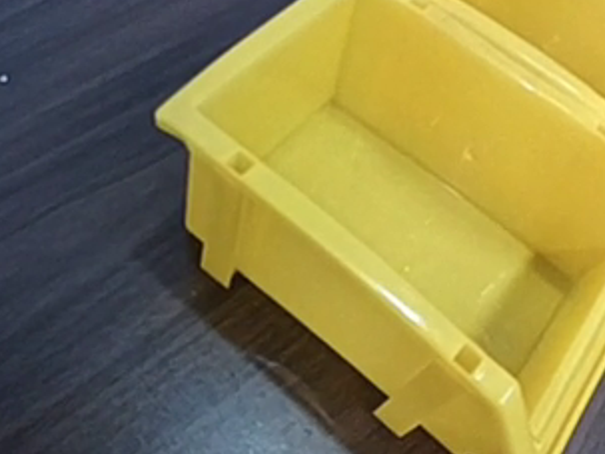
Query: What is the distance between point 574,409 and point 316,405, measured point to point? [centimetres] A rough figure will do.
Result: roughly 10cm
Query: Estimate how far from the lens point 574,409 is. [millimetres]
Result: The camera is 230mm from point 574,409.
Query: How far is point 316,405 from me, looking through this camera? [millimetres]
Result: The depth is 250mm.
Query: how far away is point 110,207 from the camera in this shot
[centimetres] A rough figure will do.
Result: It's 28cm away.
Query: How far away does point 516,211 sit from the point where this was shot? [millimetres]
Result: The depth is 288mm.
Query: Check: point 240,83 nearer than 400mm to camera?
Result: yes
